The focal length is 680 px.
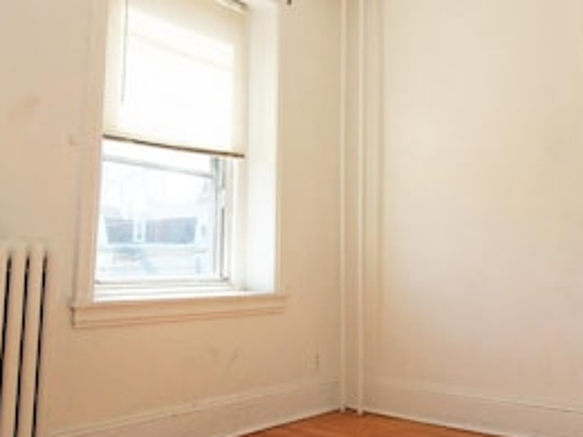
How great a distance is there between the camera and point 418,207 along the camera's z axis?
4025 mm

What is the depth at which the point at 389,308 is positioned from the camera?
412 centimetres

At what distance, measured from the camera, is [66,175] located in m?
2.82

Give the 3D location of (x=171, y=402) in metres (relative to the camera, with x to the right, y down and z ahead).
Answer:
(-0.55, 0.85, 3.22)

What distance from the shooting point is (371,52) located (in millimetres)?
4307

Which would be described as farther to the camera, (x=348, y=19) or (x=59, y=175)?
(x=348, y=19)

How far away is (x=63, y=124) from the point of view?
9.24ft

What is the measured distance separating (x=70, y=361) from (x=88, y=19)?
4.72 ft

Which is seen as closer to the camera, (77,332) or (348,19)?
(77,332)

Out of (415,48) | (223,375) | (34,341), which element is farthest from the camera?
(415,48)

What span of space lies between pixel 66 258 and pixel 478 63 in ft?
8.09

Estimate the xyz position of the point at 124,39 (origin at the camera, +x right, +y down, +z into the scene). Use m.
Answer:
(-0.78, -0.85, 3.20)

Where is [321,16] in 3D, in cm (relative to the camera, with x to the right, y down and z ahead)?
(20, -129, 425)

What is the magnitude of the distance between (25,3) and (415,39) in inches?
91.4

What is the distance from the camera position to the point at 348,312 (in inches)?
167

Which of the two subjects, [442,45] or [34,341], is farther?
[442,45]

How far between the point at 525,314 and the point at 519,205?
584 mm

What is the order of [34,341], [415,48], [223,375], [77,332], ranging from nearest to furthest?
[34,341], [77,332], [223,375], [415,48]

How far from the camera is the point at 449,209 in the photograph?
3881 millimetres

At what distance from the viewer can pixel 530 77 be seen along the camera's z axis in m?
3.59

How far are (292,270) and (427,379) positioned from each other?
3.28 ft

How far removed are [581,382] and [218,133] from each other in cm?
228

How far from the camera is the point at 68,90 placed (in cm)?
283
